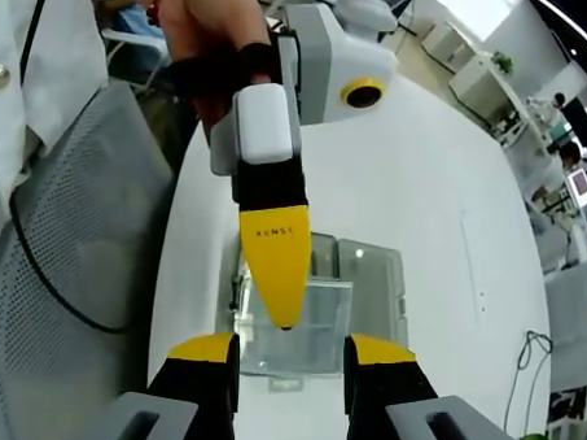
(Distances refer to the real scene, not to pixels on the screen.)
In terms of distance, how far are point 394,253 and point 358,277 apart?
0.07 metres

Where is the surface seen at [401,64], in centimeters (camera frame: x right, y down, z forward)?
(127.4, -182.7, 268.1)

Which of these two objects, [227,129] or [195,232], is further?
[195,232]

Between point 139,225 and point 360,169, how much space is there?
1.168 ft

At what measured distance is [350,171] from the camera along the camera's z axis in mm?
446

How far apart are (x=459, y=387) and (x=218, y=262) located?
46.0 centimetres

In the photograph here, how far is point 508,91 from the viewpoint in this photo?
7.824 feet

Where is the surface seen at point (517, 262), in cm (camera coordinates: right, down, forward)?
(66.6, 13.2, 60.8)

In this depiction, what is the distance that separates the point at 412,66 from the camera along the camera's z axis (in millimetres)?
2825

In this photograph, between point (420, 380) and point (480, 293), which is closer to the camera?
point (420, 380)

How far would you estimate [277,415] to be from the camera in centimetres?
25.0

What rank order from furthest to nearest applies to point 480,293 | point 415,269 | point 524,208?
1. point 524,208
2. point 480,293
3. point 415,269

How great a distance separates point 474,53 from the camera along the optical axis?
3.12 m

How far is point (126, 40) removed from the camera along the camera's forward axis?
595 millimetres

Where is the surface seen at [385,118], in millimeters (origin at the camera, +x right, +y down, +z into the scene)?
(209, -229, 568)

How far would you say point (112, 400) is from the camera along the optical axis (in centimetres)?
16.3

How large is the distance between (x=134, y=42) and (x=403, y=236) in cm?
89.4

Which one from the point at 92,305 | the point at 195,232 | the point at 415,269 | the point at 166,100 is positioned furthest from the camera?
the point at 166,100

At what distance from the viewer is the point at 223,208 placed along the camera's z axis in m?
0.33

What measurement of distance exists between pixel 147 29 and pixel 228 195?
752 mm

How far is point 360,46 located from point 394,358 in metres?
0.15

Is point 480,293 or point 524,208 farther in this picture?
point 524,208

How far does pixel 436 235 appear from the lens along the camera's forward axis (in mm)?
475
